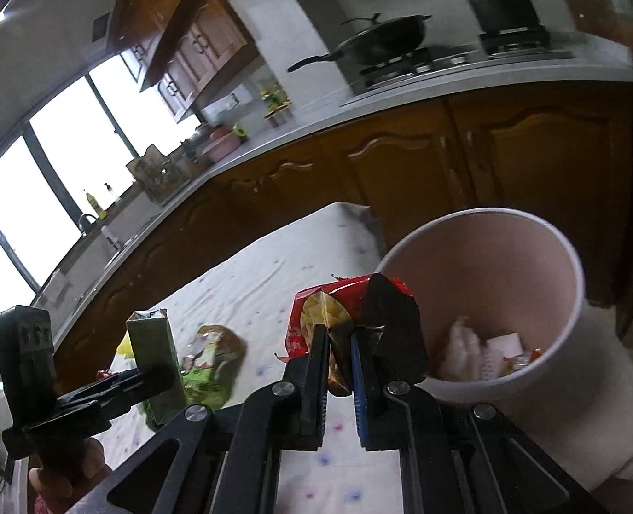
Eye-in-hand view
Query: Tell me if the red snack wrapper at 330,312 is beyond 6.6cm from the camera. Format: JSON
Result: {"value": true}
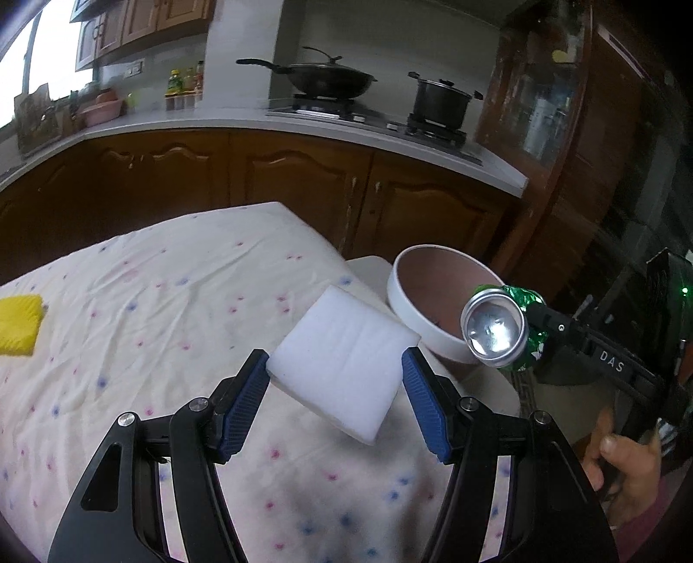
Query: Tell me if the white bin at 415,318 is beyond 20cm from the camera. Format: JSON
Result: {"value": true}
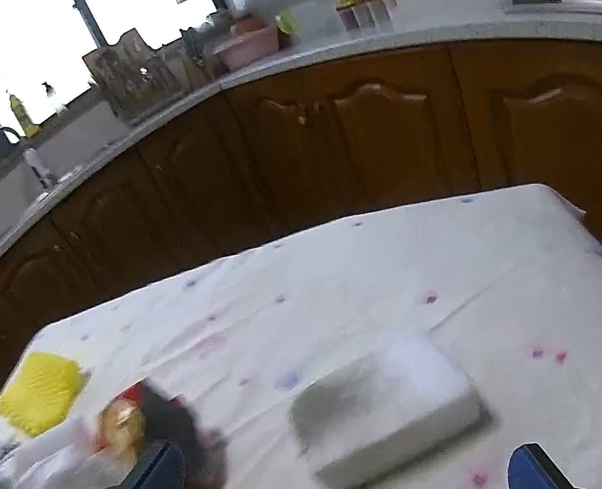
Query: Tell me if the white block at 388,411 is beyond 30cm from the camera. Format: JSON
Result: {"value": false}
